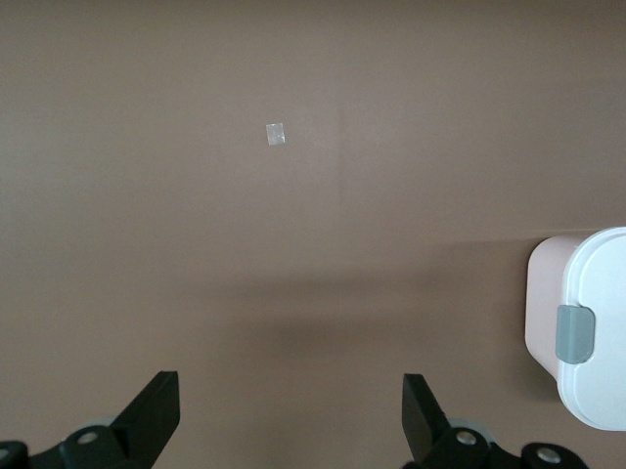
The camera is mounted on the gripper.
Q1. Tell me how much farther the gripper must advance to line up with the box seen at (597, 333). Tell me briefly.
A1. That'd be 25 cm.

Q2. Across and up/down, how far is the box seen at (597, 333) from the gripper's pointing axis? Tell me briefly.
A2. Move the gripper 32 cm right and 7 cm down.

